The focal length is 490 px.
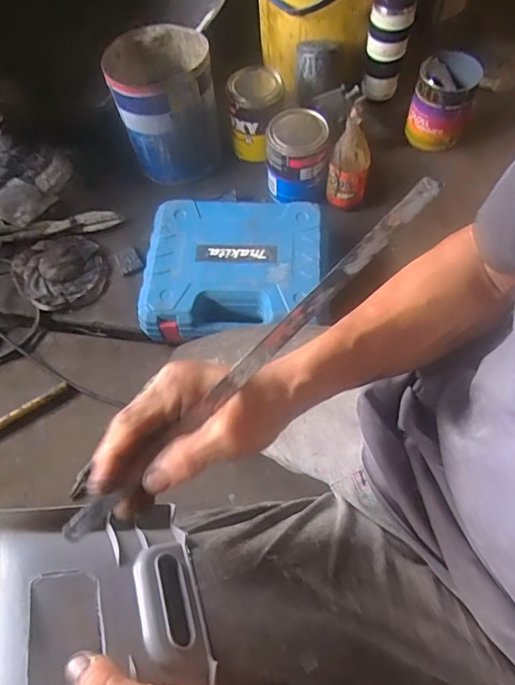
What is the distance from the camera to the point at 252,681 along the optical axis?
11.45 inches

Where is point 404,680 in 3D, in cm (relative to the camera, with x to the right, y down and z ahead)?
(9.4, 21.5, 30.8)

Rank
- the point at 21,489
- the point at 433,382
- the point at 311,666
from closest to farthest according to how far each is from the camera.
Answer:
the point at 311,666
the point at 433,382
the point at 21,489

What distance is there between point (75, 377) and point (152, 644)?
1.718 feet

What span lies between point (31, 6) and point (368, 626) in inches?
51.48

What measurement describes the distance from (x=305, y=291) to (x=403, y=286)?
0.336 meters

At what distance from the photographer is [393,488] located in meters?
0.385

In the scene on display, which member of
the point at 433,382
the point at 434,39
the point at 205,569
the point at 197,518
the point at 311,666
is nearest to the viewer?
the point at 311,666

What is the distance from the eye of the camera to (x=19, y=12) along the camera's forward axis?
106.1cm

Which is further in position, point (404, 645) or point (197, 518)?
point (197, 518)

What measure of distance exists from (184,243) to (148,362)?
0.627ft

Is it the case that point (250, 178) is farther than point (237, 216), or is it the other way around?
point (250, 178)

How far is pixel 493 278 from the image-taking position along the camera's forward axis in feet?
1.273

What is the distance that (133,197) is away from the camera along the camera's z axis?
90.4 cm

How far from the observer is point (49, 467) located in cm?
70.2

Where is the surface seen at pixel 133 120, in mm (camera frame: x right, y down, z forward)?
(-204, -361, 819)

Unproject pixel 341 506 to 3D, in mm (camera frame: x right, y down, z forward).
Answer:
(70, 137, 407)

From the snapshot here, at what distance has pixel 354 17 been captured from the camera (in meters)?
0.863

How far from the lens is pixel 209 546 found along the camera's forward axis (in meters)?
0.345

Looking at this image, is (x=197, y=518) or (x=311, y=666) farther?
(x=197, y=518)

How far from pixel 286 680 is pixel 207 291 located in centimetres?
51.7

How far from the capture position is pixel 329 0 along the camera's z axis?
2.716 ft

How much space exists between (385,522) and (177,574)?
0.548 feet
